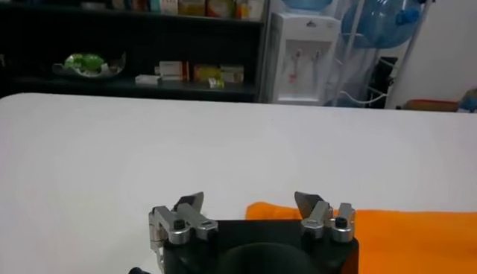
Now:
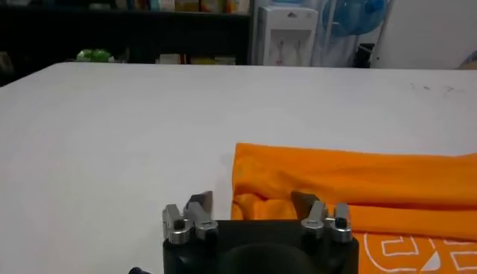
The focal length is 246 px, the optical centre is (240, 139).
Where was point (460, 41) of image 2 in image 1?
out of view
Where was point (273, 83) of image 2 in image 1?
[317, 143]
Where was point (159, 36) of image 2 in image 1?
[160, 41]
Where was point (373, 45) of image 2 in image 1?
[395, 60]
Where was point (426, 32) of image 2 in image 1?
[454, 45]
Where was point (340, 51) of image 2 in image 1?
[358, 63]
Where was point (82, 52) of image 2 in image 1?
[71, 57]
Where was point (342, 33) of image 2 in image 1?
[364, 45]
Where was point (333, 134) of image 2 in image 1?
out of view
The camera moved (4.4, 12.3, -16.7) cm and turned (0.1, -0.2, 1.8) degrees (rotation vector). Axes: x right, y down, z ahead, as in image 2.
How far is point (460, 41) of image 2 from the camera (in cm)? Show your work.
Match in image 1: out of view, so can't triangulate
Estimated depth ≈ 189.5 cm
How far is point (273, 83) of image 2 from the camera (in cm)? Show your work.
Match in image 1: (317, 143)
Lens distortion: small
With the camera's turn undone = (317, 143) rotated by (-0.1, 0.2, -1.8) degrees = (318, 141)
Shift in y = 141 - 83 = 58 px
Pixels from centre = 141 - 139 = 2 px
Depth = (focal length × move down - pixels from centre × move ahead) / shift = (246 × 12.3 - 2 × (-16.7)) / 58 = (3025.8 - (-33.4)) / 58 = 3059.2 / 58 = 52.7 cm
